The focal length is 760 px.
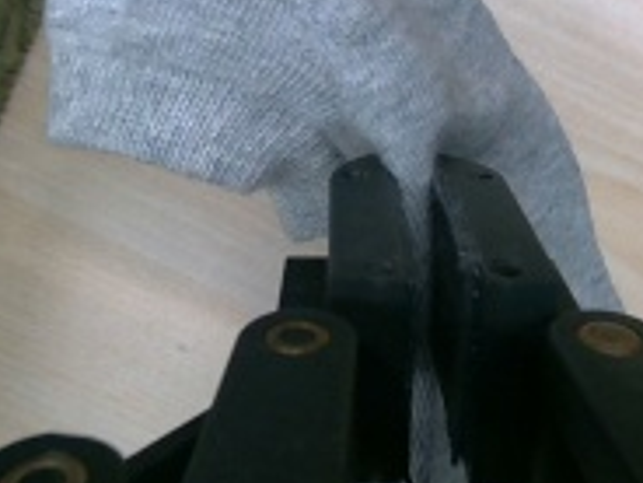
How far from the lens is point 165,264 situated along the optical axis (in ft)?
0.670

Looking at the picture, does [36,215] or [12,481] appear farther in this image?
[36,215]

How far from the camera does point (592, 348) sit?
6.7cm

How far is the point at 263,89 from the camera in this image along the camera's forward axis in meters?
0.086

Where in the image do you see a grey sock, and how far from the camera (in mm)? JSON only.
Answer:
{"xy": [305, 47], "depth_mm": 85}

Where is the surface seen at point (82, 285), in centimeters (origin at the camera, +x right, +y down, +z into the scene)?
(-6.4, 1.1, 20.6)

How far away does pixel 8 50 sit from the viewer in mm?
188

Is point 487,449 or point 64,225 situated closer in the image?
point 487,449

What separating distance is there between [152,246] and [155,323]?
0.021 meters

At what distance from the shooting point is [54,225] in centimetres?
20.5

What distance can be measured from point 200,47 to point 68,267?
138mm

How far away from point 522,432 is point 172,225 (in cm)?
14.2

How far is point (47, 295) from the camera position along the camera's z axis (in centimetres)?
20.7

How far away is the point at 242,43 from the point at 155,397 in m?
0.145

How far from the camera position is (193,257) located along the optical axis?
0.203 metres

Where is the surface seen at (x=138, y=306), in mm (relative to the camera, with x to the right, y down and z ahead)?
(-49, 17, 206)

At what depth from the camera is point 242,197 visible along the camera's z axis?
0.656 ft

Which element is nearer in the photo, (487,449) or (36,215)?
(487,449)
